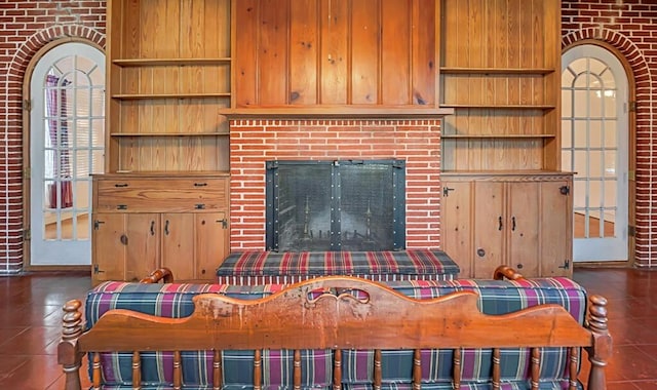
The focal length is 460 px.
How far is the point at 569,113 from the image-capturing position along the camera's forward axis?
512cm

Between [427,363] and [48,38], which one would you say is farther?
[48,38]

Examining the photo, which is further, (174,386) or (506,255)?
(506,255)

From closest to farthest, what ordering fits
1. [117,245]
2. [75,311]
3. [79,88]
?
[75,311]
[117,245]
[79,88]

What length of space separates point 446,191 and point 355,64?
145 centimetres

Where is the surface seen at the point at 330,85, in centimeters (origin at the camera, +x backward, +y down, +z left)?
(-430, -101, -1)

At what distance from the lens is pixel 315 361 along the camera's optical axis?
1.31m

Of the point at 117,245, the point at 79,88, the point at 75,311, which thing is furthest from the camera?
the point at 79,88

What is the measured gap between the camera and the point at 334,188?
4.24 meters

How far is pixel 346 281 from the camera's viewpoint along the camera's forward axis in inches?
49.7

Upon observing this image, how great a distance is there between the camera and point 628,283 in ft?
14.5

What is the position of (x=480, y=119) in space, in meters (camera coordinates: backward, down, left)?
(-4.81, -0.78, -1.58)

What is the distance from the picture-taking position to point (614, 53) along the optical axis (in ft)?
16.6

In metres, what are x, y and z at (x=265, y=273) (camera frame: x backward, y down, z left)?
(-3.47, 0.59, 0.47)

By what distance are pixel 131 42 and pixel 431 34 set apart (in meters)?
2.93

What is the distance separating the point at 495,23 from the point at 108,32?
3.80 metres

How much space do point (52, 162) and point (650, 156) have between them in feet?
21.1

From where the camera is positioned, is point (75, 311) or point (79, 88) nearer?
point (75, 311)

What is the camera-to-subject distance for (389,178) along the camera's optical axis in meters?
4.29

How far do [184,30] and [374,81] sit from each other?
1991 millimetres

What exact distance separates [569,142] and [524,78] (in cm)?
95

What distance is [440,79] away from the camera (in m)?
4.76

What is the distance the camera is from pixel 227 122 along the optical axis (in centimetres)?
464
